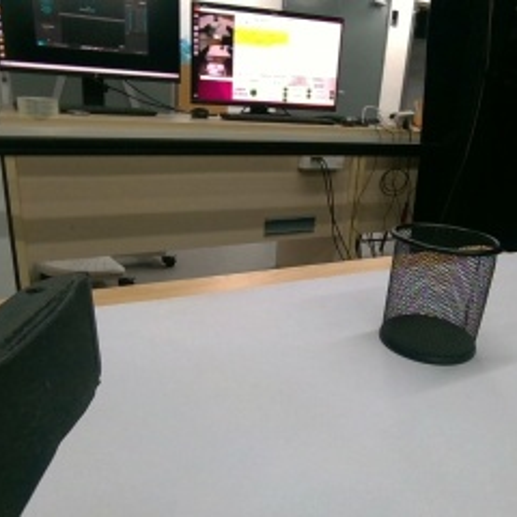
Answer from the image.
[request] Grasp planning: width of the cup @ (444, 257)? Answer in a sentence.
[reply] From the image, the width of the cup @ (444, 257) is estimated at 0.075 metres.
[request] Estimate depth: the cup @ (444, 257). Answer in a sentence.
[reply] The cup @ (444, 257) is at a depth of 0.353 metres.
